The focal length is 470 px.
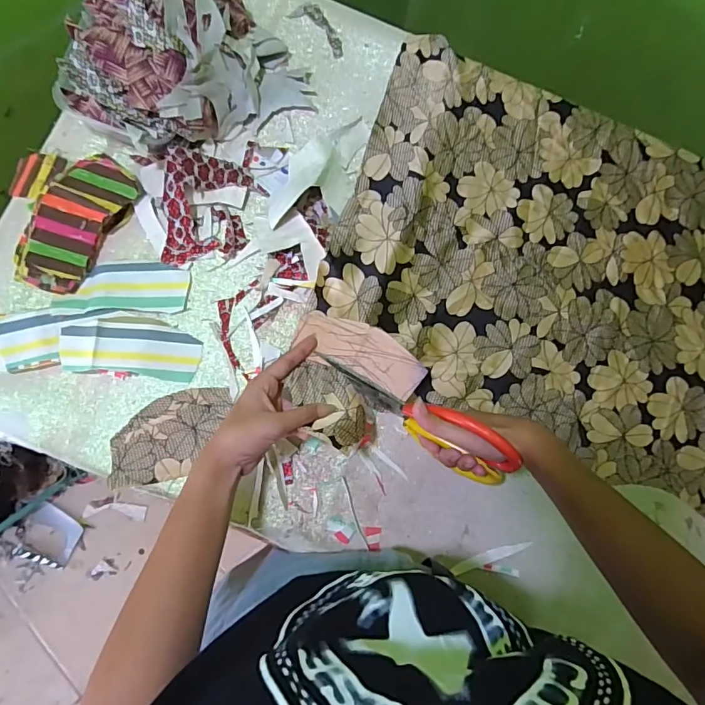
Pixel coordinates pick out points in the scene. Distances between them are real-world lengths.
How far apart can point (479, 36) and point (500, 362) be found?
943 millimetres

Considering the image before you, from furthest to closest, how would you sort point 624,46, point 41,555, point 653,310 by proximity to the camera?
point 41,555 > point 624,46 > point 653,310

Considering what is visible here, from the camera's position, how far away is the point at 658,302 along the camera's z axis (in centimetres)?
53.6

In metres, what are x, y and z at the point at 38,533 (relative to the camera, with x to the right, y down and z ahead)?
(-0.746, 0.430, 1.118)

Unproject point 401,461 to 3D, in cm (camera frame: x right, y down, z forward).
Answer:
(5.1, 11.4, 49.0)

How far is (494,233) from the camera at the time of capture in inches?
21.05

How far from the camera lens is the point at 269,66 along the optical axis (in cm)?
55.0

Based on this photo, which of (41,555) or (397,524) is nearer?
(397,524)

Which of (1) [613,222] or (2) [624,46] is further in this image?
(2) [624,46]

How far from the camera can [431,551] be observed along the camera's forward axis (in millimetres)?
476

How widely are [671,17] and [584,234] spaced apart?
1.895 feet

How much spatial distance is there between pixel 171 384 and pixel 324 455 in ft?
0.571

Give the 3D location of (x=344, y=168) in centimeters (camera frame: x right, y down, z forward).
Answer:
(-1.0, -20.8, 53.3)

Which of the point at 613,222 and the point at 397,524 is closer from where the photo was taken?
the point at 397,524

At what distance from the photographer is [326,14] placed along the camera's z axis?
0.555 metres

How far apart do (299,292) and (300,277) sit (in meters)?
0.017

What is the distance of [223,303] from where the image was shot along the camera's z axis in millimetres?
502

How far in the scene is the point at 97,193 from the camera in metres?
0.482

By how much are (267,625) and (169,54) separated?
1.621 ft

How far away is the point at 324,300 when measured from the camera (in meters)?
0.494

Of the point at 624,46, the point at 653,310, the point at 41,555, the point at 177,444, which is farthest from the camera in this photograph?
the point at 41,555

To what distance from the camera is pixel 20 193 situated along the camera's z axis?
1.629 ft

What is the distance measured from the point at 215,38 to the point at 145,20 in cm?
6.4
